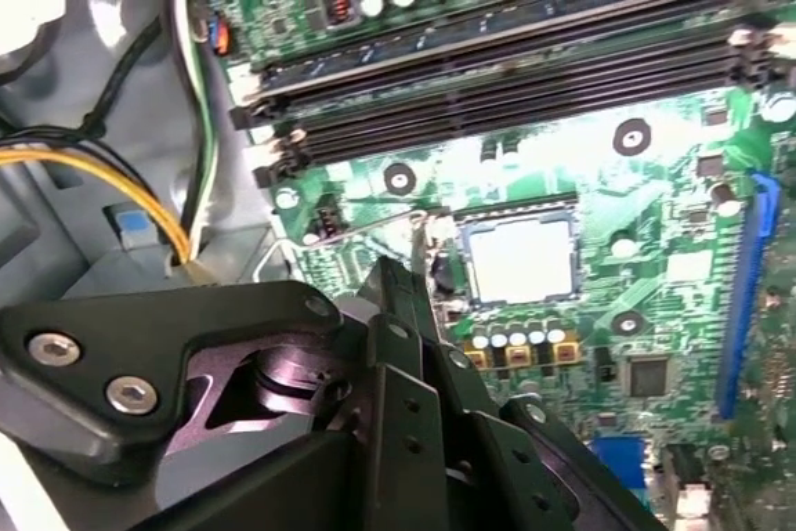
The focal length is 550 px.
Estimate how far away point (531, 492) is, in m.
0.086
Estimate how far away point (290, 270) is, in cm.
24.0
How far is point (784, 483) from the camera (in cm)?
17.6
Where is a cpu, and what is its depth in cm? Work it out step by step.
Pixel: (520, 259)
Endpoints: (467, 268), (575, 249)
Apparent size = sqrt((575 - 467)^2 + (268 - 249)^2) = 110 px
Physical size ≈ 3.8 cm
Distance from the camera = focal length * physical size / apparent size = 550 * 3.8 / 110 = 19.0 cm
